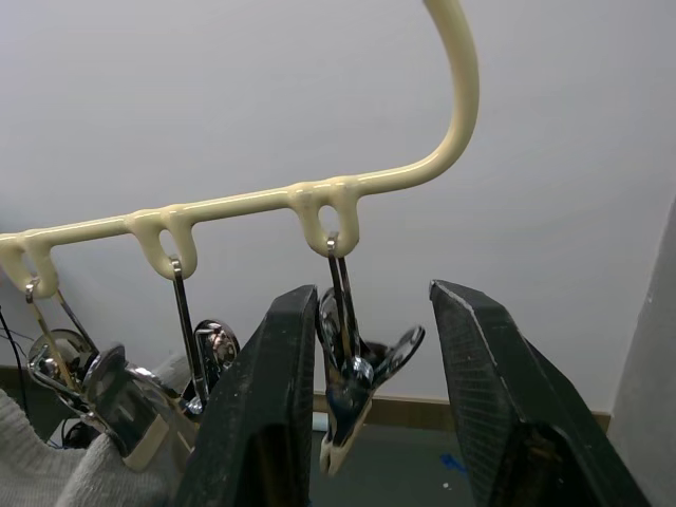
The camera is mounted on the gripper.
The 3D distance between point (x=655, y=304) and point (x=148, y=222) comes to 86.2 cm.
The distance between the lens and point (x=655, y=304) is 72.7 cm.
The z-distance from the camera to point (x=148, y=222) is 13.2 cm.
Point (x=99, y=223) and point (x=470, y=70) differ in depth, and the closer of them is point (x=470, y=70).
